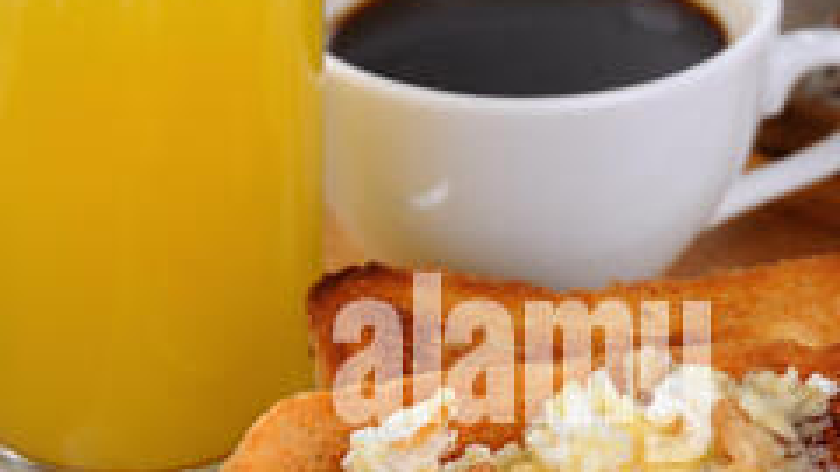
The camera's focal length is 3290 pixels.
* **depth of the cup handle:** 625 millimeters.
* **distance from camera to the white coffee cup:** 566 millimeters.
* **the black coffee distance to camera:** 604 millimeters.
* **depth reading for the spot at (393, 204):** 583 millimeters.
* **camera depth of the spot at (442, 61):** 595 millimeters.
